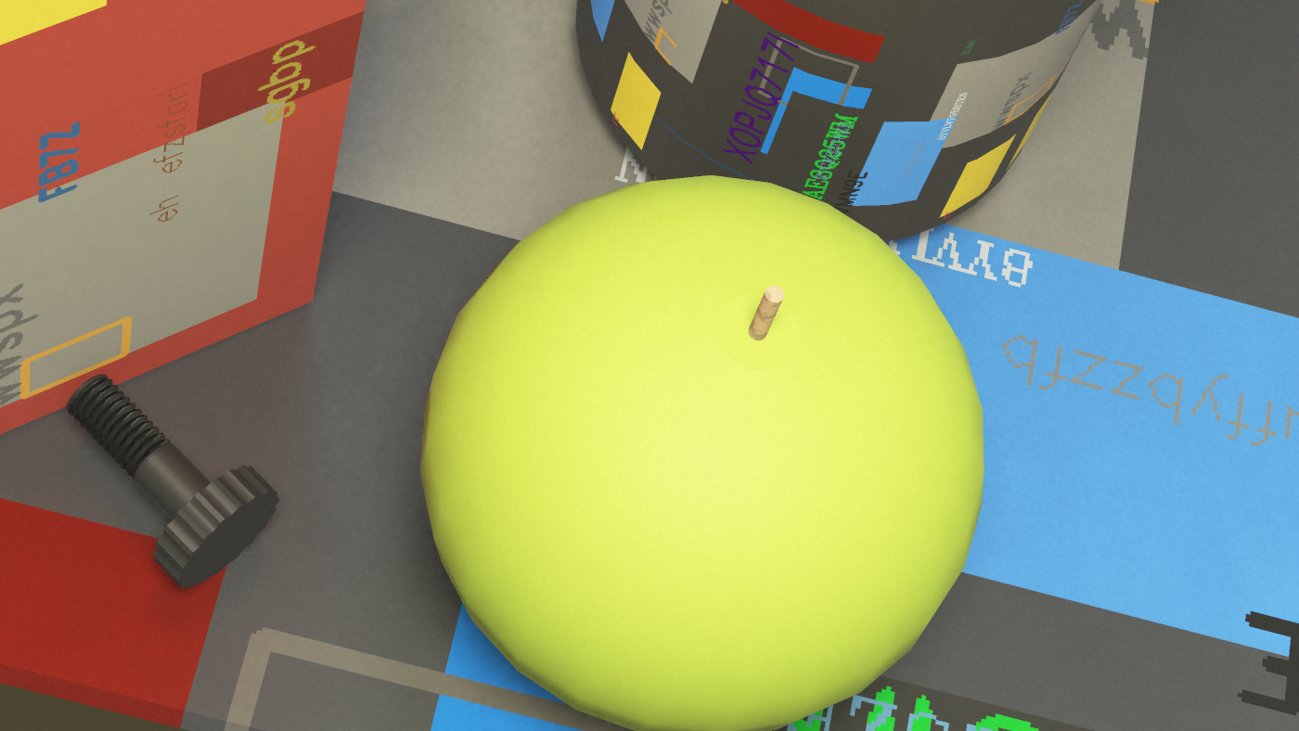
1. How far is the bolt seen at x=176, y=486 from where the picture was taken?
44.1 cm
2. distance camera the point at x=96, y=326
44.0 cm
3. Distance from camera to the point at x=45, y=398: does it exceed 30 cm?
yes
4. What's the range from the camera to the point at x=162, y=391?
46.2 cm
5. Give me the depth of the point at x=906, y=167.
47.0 cm
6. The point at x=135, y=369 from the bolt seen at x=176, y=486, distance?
2.7 cm
